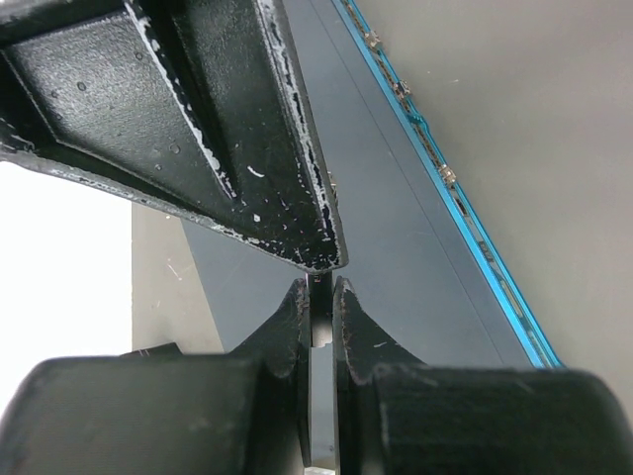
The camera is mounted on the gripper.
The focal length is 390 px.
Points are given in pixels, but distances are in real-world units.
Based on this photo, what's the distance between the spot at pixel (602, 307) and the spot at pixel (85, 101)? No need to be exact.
28 centimeters
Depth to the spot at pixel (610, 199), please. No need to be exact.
23 centimeters
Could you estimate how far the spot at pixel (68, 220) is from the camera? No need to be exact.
59 centimeters
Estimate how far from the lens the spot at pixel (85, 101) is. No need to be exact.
8 centimeters
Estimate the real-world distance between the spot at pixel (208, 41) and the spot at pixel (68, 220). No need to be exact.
63 centimeters
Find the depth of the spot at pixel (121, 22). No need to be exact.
7 centimeters
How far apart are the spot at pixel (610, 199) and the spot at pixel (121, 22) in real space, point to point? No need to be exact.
27 centimeters
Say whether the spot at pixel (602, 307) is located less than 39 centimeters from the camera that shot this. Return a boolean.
True
